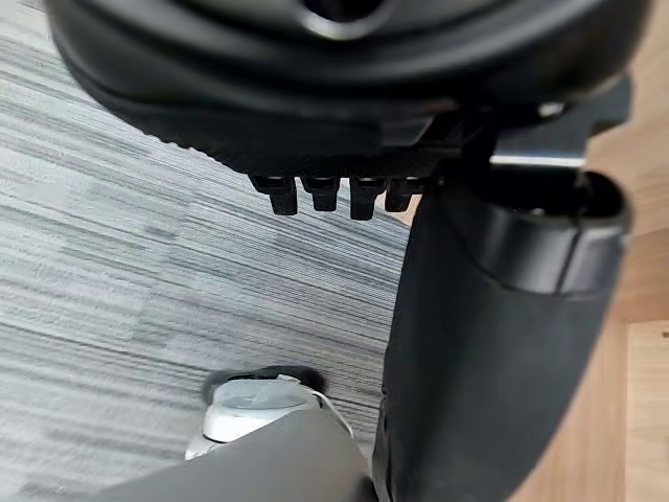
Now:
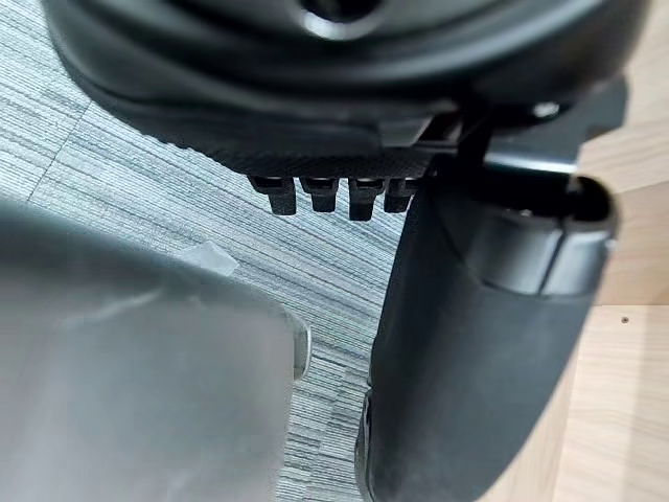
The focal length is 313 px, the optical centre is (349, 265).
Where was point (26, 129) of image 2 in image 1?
[129, 254]
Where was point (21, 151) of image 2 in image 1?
[127, 272]
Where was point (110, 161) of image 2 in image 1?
[193, 267]
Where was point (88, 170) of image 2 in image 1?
[178, 278]
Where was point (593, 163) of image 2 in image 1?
hidden
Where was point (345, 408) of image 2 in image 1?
hidden
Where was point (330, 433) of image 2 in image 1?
hidden
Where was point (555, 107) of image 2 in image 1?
on the gripper
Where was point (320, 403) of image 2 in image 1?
hidden
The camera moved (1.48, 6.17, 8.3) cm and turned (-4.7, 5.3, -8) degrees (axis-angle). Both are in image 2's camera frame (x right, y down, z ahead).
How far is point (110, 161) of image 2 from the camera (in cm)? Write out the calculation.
In image 1: (193, 267)
Lens distortion: small
Corrected for the turn = (193, 267) rotated by (4.7, -5.3, 8) degrees = (157, 216)
Disparity in y = 216 - 161 = 55 px
Pixels from centre = 216 - 265 = -49 px
Depth = (focal length · move down - pixels from centre · move ahead) / disparity = (313 · 6.17 - (-49) · 8.3) / 55 = (1931.21 - (-406.7)) / 55 = 2337.91 / 55 = 42.5 cm
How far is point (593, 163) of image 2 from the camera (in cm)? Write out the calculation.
In image 1: hidden, so can't triangulate
Depth by eye ≈ 36.5 cm
